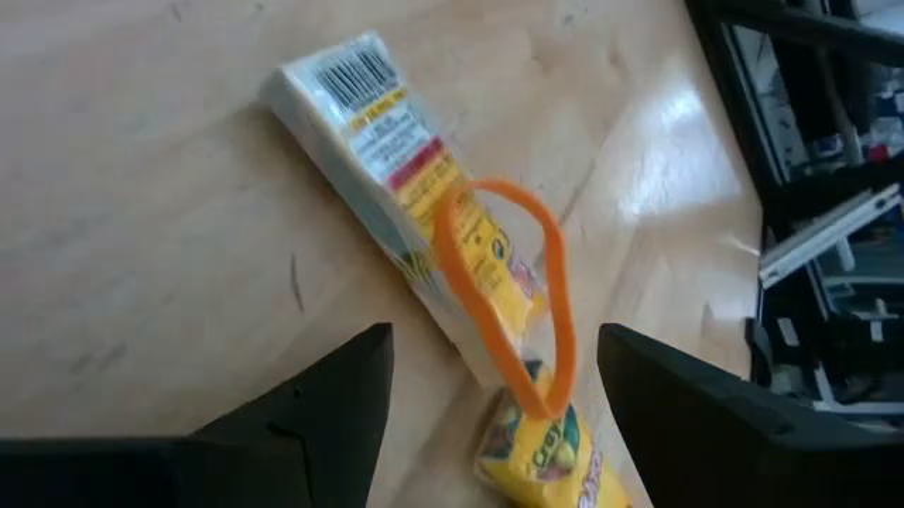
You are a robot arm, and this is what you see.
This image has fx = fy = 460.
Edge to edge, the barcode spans 12 millimeters.
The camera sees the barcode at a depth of 102 millimeters.
